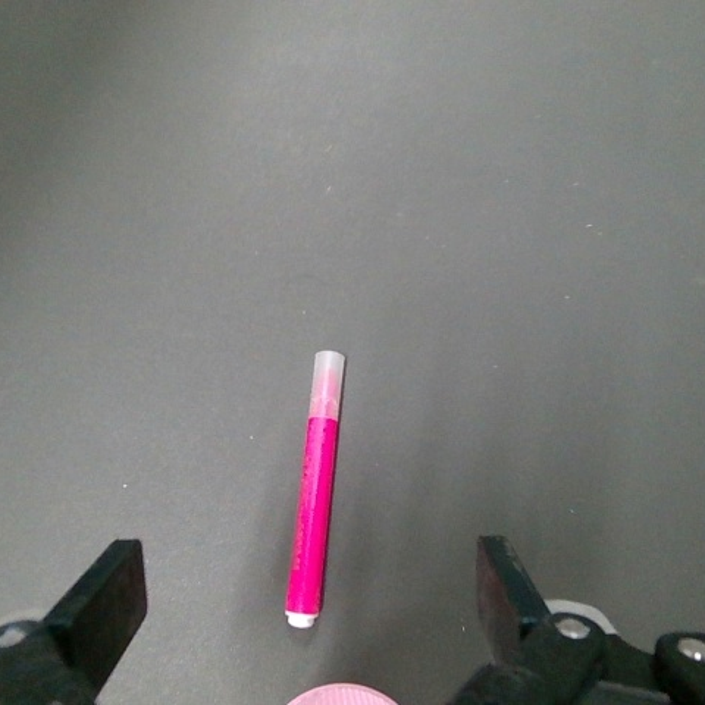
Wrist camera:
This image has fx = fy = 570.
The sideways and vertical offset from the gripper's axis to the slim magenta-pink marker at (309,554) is 0.01 m to the left and 0.04 m down.
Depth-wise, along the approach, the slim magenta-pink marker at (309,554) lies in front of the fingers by 0.10 m.
